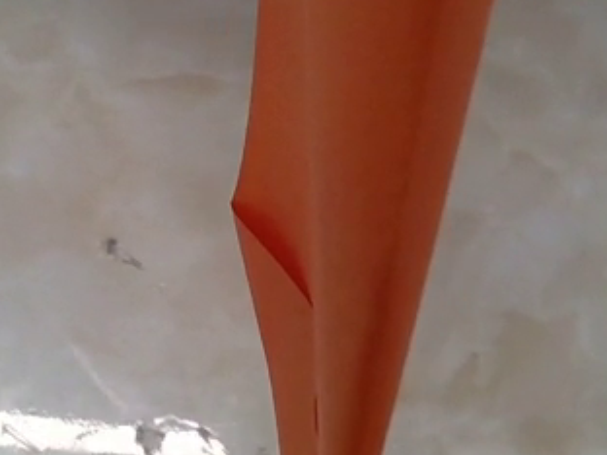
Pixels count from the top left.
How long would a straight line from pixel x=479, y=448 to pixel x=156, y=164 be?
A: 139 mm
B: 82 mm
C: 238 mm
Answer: A
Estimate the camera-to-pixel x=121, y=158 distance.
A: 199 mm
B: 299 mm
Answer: A
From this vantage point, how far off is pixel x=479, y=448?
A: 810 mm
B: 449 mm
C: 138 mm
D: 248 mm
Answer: D
